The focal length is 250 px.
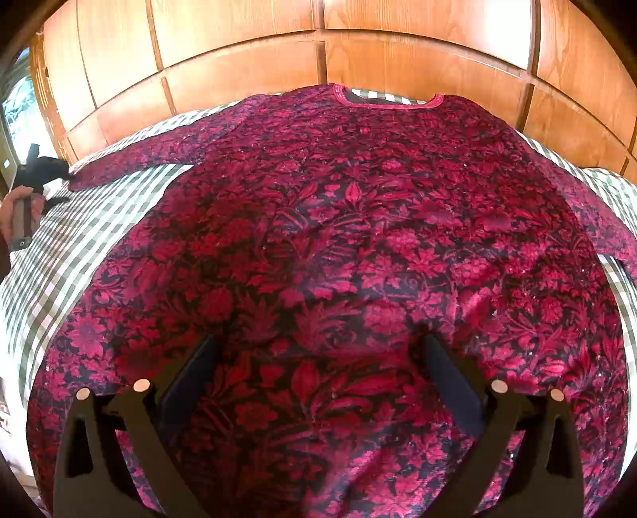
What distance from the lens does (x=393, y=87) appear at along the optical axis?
13.09 inches

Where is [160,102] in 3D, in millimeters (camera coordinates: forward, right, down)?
(430, -402, -425)

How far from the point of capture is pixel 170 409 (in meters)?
0.061

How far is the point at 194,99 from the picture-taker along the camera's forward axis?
42.4 cm

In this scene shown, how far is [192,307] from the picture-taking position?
0.371 feet

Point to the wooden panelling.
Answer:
(240,51)

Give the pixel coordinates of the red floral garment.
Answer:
[358, 247]

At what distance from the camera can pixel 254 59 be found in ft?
1.112

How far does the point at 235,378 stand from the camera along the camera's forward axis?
91mm

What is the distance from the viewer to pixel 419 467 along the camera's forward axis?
0.201 feet

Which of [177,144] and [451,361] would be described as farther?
[177,144]

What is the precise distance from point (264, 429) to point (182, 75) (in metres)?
0.649

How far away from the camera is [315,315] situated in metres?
0.107

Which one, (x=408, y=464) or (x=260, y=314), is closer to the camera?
(x=408, y=464)

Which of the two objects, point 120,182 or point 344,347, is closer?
point 344,347

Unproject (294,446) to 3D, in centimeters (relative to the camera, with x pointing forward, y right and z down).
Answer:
(7.3, -0.8, 6.6)

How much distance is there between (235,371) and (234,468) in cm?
4.3

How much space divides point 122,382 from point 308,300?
106 mm

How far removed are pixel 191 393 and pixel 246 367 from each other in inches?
1.04
